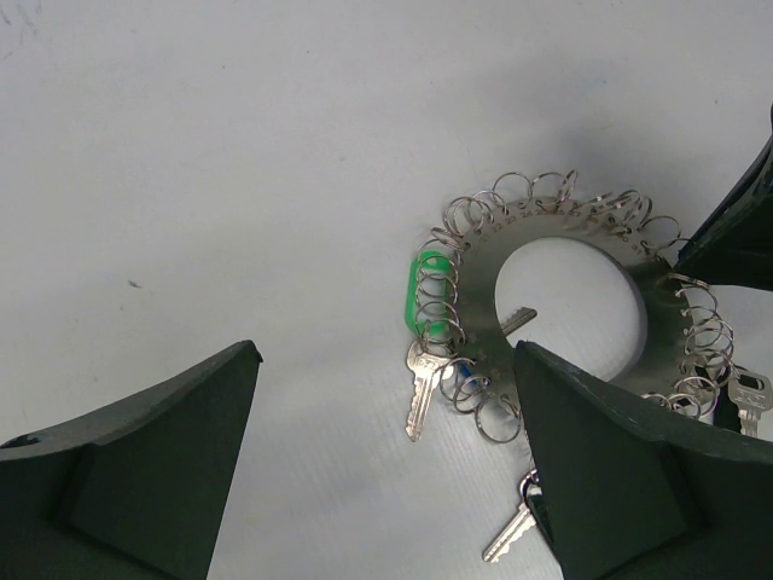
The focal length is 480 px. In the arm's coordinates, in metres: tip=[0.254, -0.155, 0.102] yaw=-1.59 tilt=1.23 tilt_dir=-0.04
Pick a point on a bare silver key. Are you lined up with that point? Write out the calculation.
Bare silver key: pixel (425, 365)
Going straight down, the gripper lands at: (375, 393)
Offset right in the picture ~ 0.025 m
Offset up in the picture ~ 0.014 m
Picture right, in the arm's axes = (cos(yaw), sin(yaw)) = (cos(-1.59), sin(-1.59)) = (-0.019, -1.000)
Picture up, in the arm's axes = (-sin(yaw), cos(yaw)) = (1.000, -0.019)
Move = offset right * picture right + offset up * picture up = 0.025 * (-0.019, -1.000) + 0.014 * (1.000, -0.019) = (0.014, -0.025) m
Goal = tip + move = (0.254, -0.155) + (0.014, -0.025) = (0.268, -0.180) m
Length of the move = sqrt(0.014**2 + (-0.025)**2) = 0.029 m
Lined up (within 0.02 m)? 0.029 >= 0.02, so no
